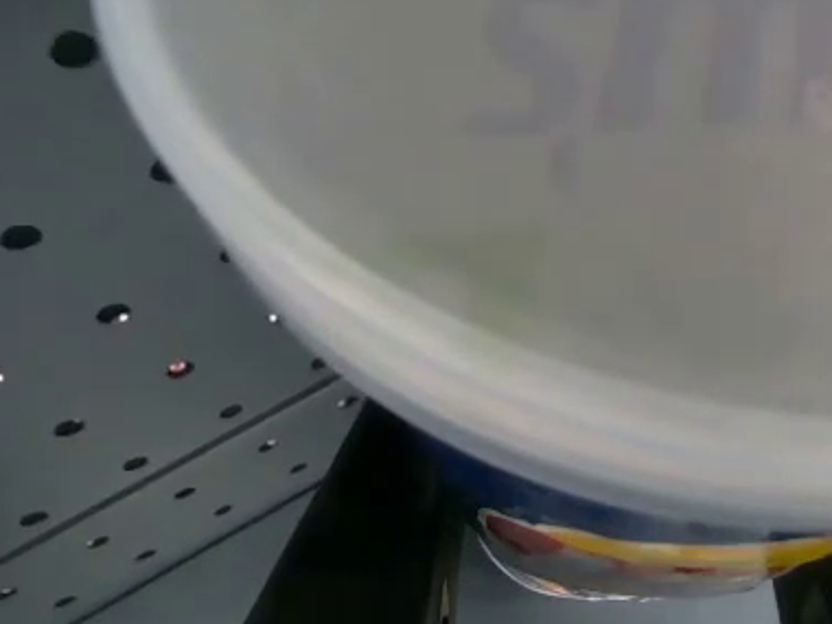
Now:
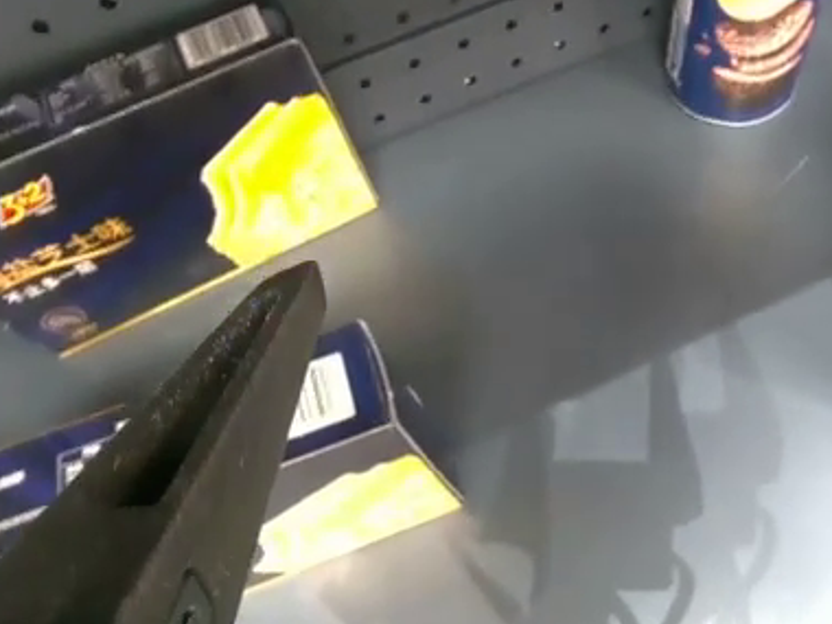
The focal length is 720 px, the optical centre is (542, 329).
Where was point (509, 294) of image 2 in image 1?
out of view
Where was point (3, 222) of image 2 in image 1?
out of view
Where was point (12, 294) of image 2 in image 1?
out of view
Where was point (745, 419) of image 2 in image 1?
out of view
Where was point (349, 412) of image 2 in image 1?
out of view
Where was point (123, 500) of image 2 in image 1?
on the gripper
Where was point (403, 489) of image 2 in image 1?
out of view
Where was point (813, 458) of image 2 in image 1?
out of view
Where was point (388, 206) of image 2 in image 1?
out of view
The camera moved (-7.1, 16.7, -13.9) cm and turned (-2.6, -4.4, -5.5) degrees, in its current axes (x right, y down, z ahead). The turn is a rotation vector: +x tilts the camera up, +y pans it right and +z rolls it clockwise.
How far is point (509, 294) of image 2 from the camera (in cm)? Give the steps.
In image 1: out of view, so can't triangulate
Estimated depth ≈ 31.8 cm
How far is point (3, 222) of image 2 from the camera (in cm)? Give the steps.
In image 1: out of view, so can't triangulate
Estimated depth ≈ 25.1 cm
